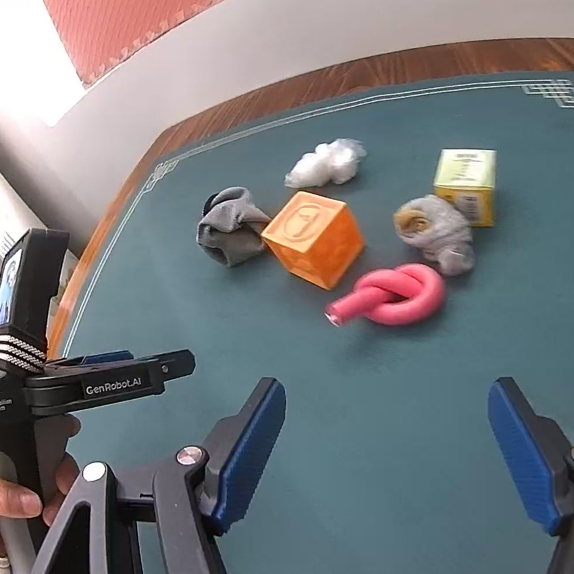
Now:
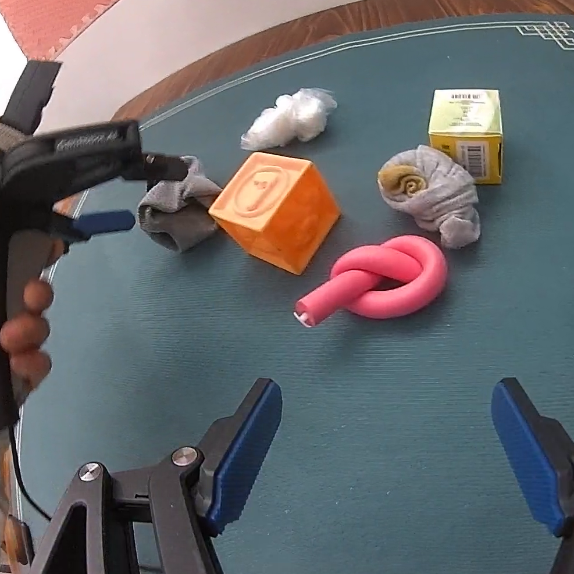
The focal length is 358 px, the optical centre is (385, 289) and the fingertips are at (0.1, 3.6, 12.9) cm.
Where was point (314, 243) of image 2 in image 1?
[343, 266]
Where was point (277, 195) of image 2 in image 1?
[318, 227]
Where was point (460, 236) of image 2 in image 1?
[455, 266]
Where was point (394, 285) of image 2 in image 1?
[402, 300]
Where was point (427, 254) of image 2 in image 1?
[428, 278]
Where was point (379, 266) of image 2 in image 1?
[391, 285]
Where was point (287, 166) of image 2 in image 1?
[325, 204]
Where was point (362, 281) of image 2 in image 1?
[377, 295]
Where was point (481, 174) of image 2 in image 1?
[475, 218]
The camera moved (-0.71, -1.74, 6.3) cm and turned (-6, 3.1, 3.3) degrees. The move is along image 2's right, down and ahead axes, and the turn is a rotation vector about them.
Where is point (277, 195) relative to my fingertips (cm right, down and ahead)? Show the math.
In image 1: (318, 227)
Lens distortion: too large to triangulate
Estimated depth: about 19.4 cm
Right of the camera: about -6.2 cm
Down from the camera: about -5.4 cm
From the fingertips = (right, down, depth) - fingertips = (-6.2, -5.4, 19.4) - (0.1, 3.6, 12.9) = (-6.3, -9.0, 6.5) cm
Between the fingers? no
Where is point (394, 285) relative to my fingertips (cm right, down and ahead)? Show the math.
In image 1: (402, 300)
Lens distortion: small
Corrected for the turn = (402, 300) rotated by (6, -3.1, -3.3) degrees = (382, 262)
Parallax in y = 262 - 285 = -23 px
Pixels from centre = 262 - 289 = -27 px
Depth = (focal length * move down - pixels from centre * move ahead) / parallax = (358 * (-1.74) - (-27) * 6.3) / (-23) = (-622.92 - (-170.1)) / (-23) = -452.82 / (-23) = 19.7 cm
Right of the camera = (x - centre x) * depth / focal length = (394 - 385) * 19.7 / 358 = 0.5 cm
Down from the camera = (y - centre y) * depth / focal length = (285 - 289) * 19.7 / 358 = -0.2 cm
From the fingertips = (right, down, depth) - fingertips = (0.5, -0.2, 19.7) - (0.1, 3.6, 12.9) = (0.4, -3.8, 6.8) cm
Between the fingers? no
